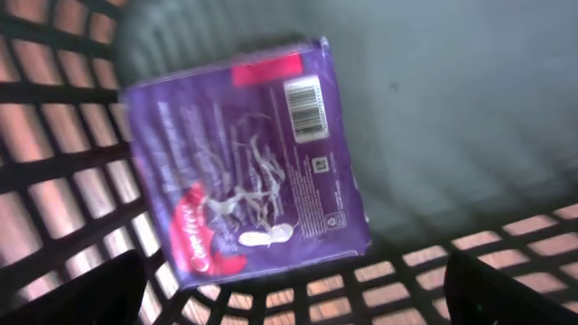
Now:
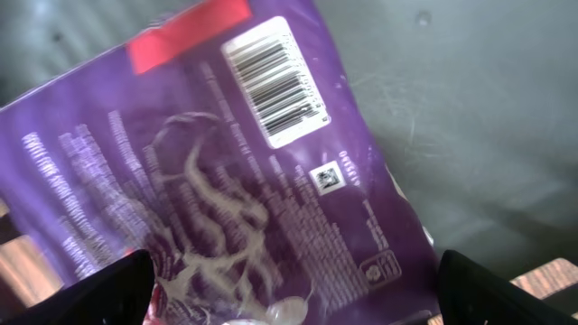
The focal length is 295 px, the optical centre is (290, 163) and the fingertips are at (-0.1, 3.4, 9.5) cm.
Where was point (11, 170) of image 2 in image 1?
[141, 120]
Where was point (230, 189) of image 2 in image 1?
[269, 158]
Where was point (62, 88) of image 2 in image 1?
[187, 82]
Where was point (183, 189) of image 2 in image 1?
[248, 152]
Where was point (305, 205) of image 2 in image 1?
[305, 176]
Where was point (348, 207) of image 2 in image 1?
[327, 182]
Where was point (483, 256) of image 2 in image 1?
[399, 241]
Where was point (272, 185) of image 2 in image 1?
[291, 161]
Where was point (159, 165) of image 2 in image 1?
[237, 137]
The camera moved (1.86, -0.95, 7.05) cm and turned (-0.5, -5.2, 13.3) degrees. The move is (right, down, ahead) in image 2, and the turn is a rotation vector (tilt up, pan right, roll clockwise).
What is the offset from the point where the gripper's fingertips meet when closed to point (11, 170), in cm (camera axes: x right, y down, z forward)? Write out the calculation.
In image 1: (141, 120)
Lens distortion: small
Without the rotation = (141, 120) rotated by (0.5, 5.2, -13.3) degrees = (167, 150)
Shift in x = 167 - 11 = 156 px
Pixels from centre = 167 - 290 = -123 px
Depth = (focal length · move right - pixels from centre · move ahead) / shift = (295 · 1.86 - (-123) · 7.05) / 156 = (548.7 - (-867.15)) / 156 = 1415.85 / 156 = 9.1 cm
Right of the camera ≈ -8.8 cm
Down from the camera ≈ 0.2 cm
From the fingertips = (right, down, depth) - fingertips = (-8.8, 0.2, 9.1) - (-0.1, 3.4, 9.5) = (-8.7, -3.2, -0.4) cm
Is that point where the fingertips would close? no
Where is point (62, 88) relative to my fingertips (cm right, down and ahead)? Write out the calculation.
In image 1: (187, 82)
Lens distortion: small
Without the rotation = (187, 82) rotated by (0.5, 5.2, -13.3) degrees = (200, 104)
Shift in x = 200 - 62 = 138 px
Pixels from centre = 200 - 290 = -90 px
Depth = (focal length · move right - pixels from centre · move ahead) / shift = (295 · 1.86 - (-90) · 7.05) / 138 = (548.7 - (-634.5)) / 138 = 1183.2 / 138 = 8.6 cm
Right of the camera = (x - centre x) · depth / focal length = (62 - 290) · 8.6 / 295 = -6.6 cm
Down from the camera = (y - centre y) · depth / focal length = (88 - 163) · 8.6 / 295 = -2.2 cm
From the fingertips = (right, down, depth) - fingertips = (-6.6, -2.2, 8.6) - (-0.1, 3.4, 9.5) = (-6.5, -5.6, -0.9) cm
Is that point where the fingertips would close? no
